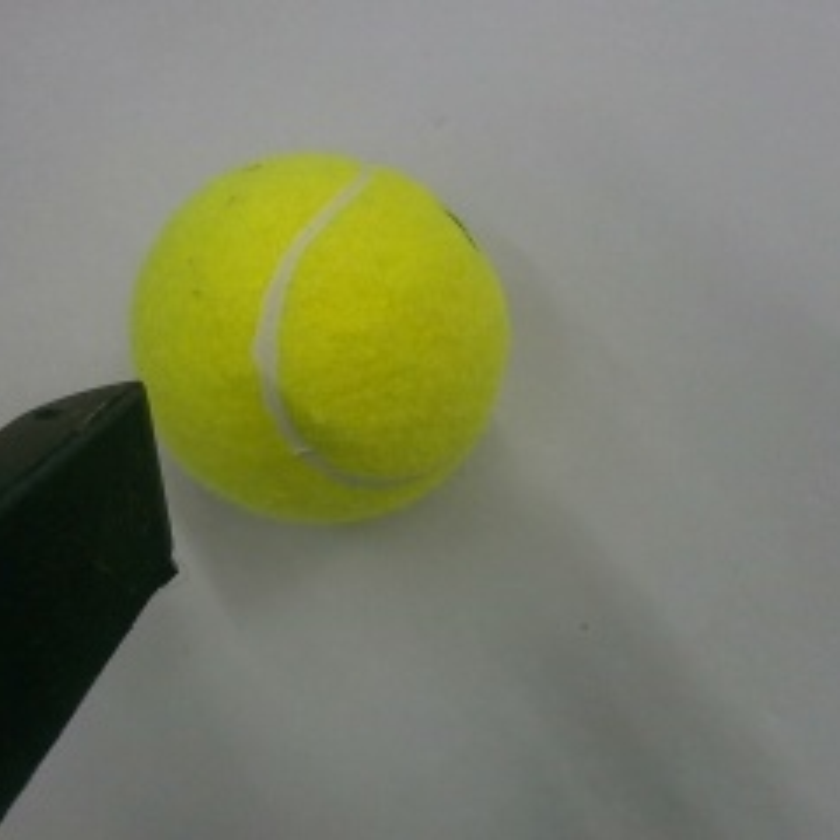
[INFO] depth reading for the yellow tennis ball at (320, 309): 4.4 inches
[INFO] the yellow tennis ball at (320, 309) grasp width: 2.4 inches
